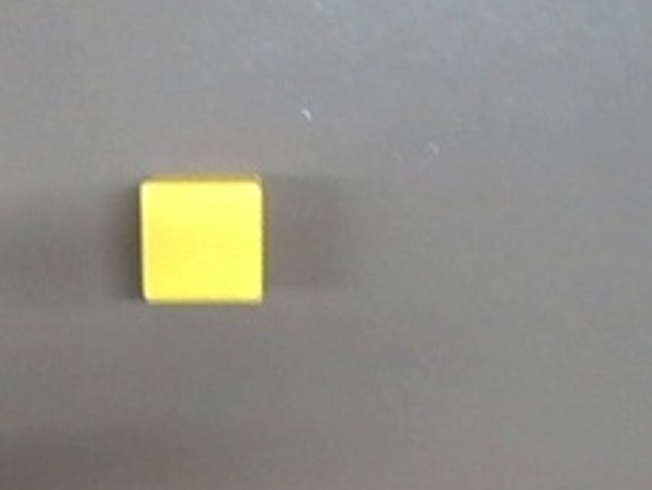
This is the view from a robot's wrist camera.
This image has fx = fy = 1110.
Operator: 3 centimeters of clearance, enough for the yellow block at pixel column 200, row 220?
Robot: no
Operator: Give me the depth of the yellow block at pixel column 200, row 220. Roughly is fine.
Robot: The camera is separated from the yellow block at pixel column 200, row 220 by 0.47 meters.
